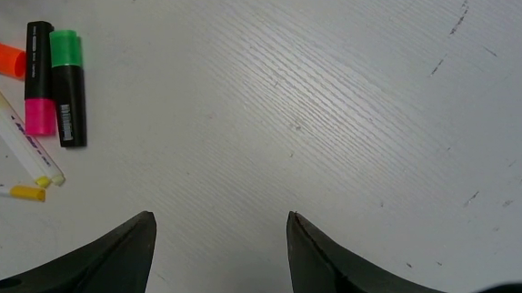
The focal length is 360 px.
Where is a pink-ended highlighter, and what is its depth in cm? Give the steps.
Pixel: (40, 106)
Opposite edges: (37, 22), (41, 135)
Size in pixels = sqrt((41 - 37)**2 + (135 - 22)**2) = 113 px
Actual size ~ 10.5 cm
Depth = focal length * actual size / size in pixels = 360 * 10.5 / 113 = 33.5 cm
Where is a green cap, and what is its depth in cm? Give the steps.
Pixel: (65, 41)
Opposite edges: (65, 30), (65, 65)
Size in pixels = 65 - 30 = 35 px
Actual size ~ 3.2 cm
Depth = focal length * actual size / size in pixels = 360 * 3.2 / 35 = 32.9 cm
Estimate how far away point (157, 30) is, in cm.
31.6
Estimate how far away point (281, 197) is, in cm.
29.9
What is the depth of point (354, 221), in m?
0.288
